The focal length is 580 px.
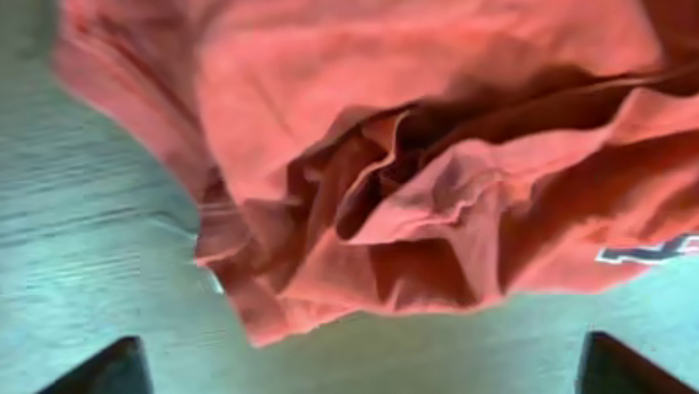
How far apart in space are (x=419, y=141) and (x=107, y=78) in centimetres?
9.1

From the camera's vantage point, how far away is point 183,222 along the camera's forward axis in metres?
0.210

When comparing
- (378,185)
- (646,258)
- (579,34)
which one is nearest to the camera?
(579,34)

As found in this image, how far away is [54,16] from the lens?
0.162 m

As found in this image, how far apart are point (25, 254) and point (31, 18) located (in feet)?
0.295

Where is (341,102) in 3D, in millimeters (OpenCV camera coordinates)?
(-2, -24, 144)

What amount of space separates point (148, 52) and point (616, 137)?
136 mm

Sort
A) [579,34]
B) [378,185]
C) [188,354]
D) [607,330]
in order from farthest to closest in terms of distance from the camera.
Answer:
[607,330], [188,354], [378,185], [579,34]

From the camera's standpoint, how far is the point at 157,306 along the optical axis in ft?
0.765

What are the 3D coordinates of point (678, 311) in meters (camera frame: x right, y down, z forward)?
(0.159, 0.055, 0.275)

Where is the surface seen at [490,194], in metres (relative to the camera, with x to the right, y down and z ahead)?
(0.042, -0.001, 0.169)

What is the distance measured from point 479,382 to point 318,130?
0.624ft

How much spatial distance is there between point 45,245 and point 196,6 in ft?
0.442

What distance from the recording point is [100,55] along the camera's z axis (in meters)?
0.161

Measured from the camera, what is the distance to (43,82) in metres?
0.173

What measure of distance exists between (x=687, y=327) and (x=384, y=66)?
0.775 feet

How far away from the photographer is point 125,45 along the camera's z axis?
0.530 ft

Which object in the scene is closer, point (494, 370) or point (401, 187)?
point (401, 187)

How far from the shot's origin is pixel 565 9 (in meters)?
0.137

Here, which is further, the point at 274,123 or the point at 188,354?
the point at 188,354

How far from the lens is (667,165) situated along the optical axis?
0.538 feet

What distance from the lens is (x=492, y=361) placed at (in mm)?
280
